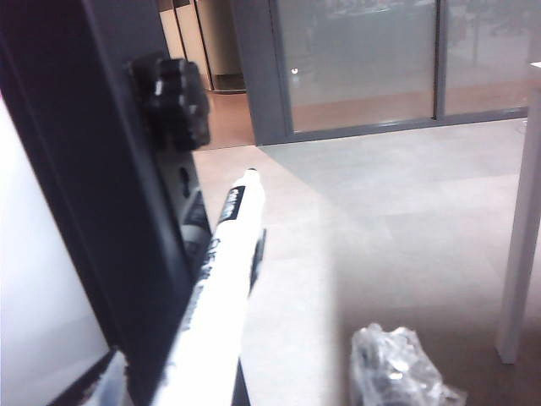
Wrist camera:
Would you say the black knob located at (173,96) is left or right of the gripper? From what I can see, left.
Tell the distance of the fingers tips to the marker pen located at (224,263). approx 2.4 cm
For the tool to point directly at the black knob located at (173,96), does it move up or down in the camera picture? Up from the camera's view.
Guess how far the black knob located at (173,96) is from the lens. Roughly 8.8 cm from the viewpoint.
